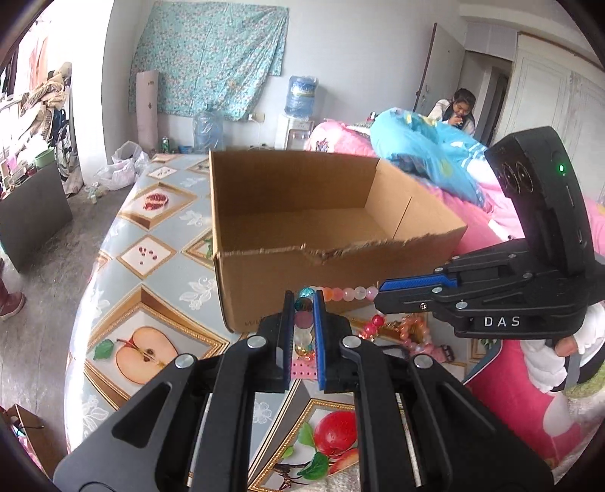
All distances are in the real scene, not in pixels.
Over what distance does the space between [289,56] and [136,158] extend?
153.4cm

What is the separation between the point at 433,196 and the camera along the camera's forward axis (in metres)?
0.32

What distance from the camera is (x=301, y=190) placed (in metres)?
0.41

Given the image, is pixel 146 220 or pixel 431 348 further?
pixel 146 220

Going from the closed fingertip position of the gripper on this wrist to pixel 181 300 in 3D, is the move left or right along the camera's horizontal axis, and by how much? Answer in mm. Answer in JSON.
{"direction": "left", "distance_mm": 138}

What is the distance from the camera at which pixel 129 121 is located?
1355 millimetres

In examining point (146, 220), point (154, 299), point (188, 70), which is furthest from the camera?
point (188, 70)

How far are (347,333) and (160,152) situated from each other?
7.282 feet

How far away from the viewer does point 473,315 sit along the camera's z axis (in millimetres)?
107

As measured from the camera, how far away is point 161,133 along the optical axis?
165.5 cm

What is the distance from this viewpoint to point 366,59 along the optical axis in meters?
1.70

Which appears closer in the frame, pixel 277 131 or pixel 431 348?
pixel 431 348

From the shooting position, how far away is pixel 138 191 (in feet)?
1.24

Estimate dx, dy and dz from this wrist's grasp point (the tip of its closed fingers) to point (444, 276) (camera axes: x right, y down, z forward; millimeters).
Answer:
(98, -10, 10)

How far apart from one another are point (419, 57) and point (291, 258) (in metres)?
2.88

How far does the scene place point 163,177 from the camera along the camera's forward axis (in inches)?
17.09

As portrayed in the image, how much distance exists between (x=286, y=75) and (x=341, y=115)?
2.259ft

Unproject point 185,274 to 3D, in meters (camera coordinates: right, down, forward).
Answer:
(-0.147, 0.041, 0.257)

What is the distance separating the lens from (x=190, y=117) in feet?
5.49

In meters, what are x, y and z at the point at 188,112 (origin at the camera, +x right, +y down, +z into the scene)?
(-1.031, -1.132, 1.638)

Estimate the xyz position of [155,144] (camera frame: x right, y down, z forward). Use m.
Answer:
(-1.287, -0.829, 1.572)

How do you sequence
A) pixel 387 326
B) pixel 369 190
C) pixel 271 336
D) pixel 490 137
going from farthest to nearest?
pixel 490 137
pixel 369 190
pixel 387 326
pixel 271 336

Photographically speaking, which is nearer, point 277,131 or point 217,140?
point 217,140

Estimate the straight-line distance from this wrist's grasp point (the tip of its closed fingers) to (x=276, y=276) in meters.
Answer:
0.04

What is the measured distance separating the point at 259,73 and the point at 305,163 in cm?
187.3

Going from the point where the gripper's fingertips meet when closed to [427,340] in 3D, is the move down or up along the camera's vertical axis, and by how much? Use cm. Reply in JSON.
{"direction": "down", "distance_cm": 8.6}

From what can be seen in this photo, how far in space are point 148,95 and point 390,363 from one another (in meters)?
2.12
